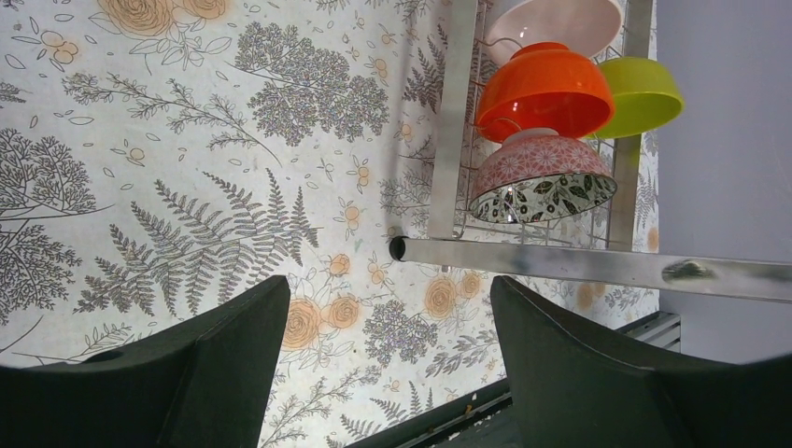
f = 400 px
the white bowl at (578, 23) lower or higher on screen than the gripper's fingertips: Higher
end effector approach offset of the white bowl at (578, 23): 252 mm
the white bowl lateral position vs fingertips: Right by 148 mm
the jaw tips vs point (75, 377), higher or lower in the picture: Higher
